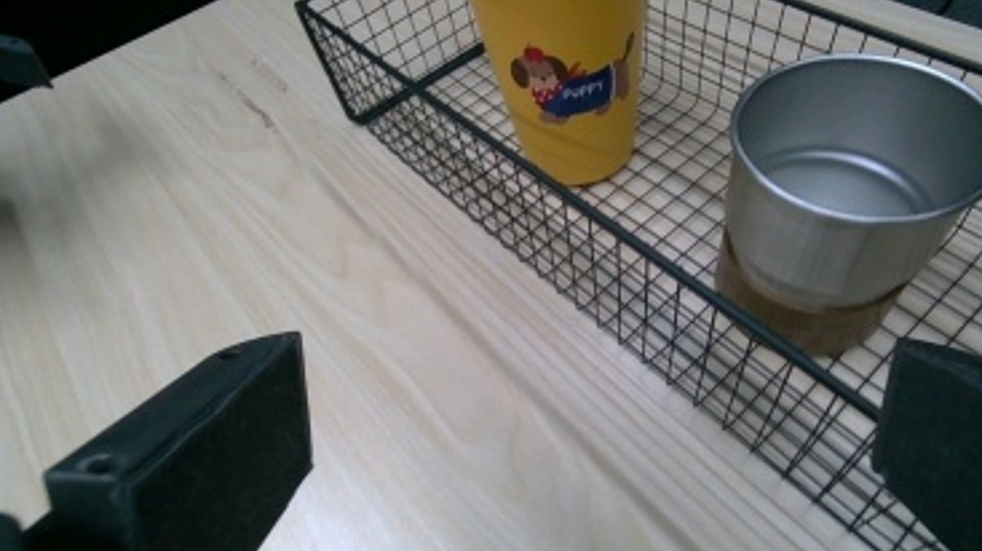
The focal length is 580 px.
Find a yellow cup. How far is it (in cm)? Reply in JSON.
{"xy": [563, 33], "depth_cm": 22.4}
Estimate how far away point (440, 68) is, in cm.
37.5
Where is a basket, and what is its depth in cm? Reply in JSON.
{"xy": [600, 220], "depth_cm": 18.2}
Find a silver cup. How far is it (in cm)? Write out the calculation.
Position in the image: (868, 137)
Endpoints: (865, 57), (865, 303)
Size in pixels = 303 - 57 = 246 px
Physical size ≈ 8.5 cm
Distance = focal length · physical size / size in pixels = 580 · 8.5 / 246 = 20.0 cm
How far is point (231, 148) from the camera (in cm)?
36.6
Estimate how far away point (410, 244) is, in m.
0.298
